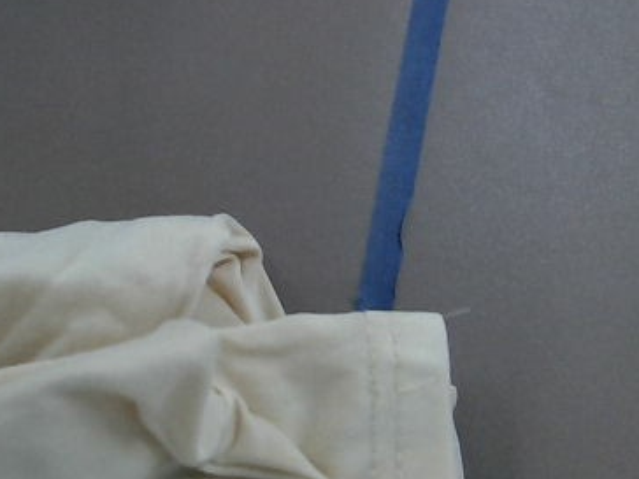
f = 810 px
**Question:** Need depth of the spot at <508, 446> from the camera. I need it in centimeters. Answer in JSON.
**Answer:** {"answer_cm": 20.7}

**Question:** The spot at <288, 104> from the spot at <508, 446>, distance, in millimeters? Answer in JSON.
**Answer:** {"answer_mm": 107}

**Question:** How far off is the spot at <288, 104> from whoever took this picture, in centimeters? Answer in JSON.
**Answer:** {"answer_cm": 22.6}

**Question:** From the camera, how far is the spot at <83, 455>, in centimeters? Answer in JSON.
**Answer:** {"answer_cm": 17.1}

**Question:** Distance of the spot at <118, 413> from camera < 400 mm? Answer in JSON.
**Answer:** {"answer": true}

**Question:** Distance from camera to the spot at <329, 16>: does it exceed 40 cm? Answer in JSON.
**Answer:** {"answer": false}

